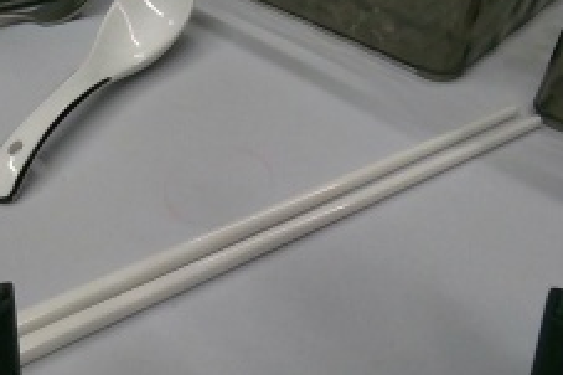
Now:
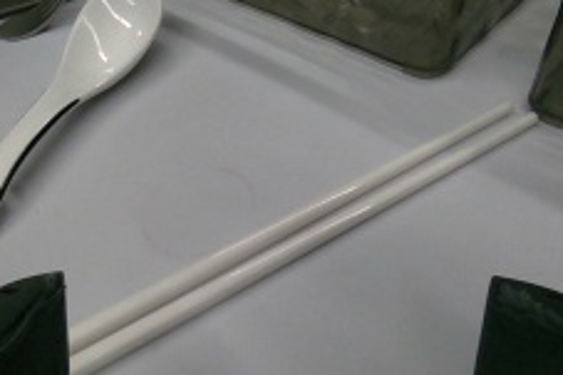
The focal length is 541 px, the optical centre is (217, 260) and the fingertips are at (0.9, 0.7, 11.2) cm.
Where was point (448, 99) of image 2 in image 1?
[459, 100]
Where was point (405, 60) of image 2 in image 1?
[420, 63]
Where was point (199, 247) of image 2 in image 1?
[217, 217]
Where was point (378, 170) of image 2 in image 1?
[389, 158]
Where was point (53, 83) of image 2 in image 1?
[85, 62]
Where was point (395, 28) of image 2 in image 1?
[412, 34]
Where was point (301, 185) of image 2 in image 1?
[316, 167]
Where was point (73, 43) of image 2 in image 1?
[106, 27]
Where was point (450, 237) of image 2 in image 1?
[457, 222]
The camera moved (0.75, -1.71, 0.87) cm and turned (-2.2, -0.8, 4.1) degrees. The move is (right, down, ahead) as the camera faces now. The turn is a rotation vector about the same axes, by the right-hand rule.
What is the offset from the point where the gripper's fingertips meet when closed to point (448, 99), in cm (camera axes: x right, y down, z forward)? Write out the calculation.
In image 1: (459, 100)
Lens distortion: small
Without the rotation = (459, 100) rotated by (2.2, 0.8, -4.1) degrees = (458, 58)
Parallax in y = 58 − 99 = -41 px
Pixels from centre = 58 − 260 = -202 px
Depth = (focal length × move down − pixels from centre × move ahead) ÷ parallax = (541 × (-1.71) − (-202) × 0.87) ÷ (-41) = (-925.11 − (-175.74)) ÷ (-41) = -749.37 ÷ (-41) = 18.3 cm
Right of the camera = (x − centre x) × depth ÷ focal length = (448 − 217) × 18.3 ÷ 541 = 7.8 cm
Down from the camera = (y − centre y) × depth ÷ focal length = (99 − 260) × 18.3 ÷ 541 = -5.4 cm
Offset = (right, down, depth) − fingertips = (7.8, -5.4, 18.3) − (0.9, 0.7, 11.2) = (6.9, -6.1, 7.1) cm
Would the fingertips close on that exact spot? no
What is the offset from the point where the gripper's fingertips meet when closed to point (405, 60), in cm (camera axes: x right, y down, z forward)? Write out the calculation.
In image 1: (420, 63)
Lens distortion: small
Without the rotation = (420, 63) rotated by (2.2, 0.8, -4.1) degrees = (416, 23)
Parallax in y = 23 − 60 = -37 px
Pixels from centre = 23 − 260 = -237 px
Depth = (focal length × move down − pixels from centre × move ahead) ÷ parallax = (541 × (-1.71) − (-237) × 0.87) ÷ (-37) = (-925.11 − (-206.19)) ÷ (-37) = -718.92 ÷ (-37) = 19.4 cm
Right of the camera = (x − centre x) × depth ÷ focal length = (405 − 217) × 19.4 ÷ 541 = 6.7 cm
Down from the camera = (y − centre y) × depth ÷ focal length = (60 − 260) × 19.4 ÷ 541 = -7.2 cm
Offset = (right, down, depth) − fingertips = (6.7, -7.2, 19.4) − (0.9, 0.7, 11.2) = (5.8, -7.9, 8.2) cm
Would the fingertips close on that exact spot? no
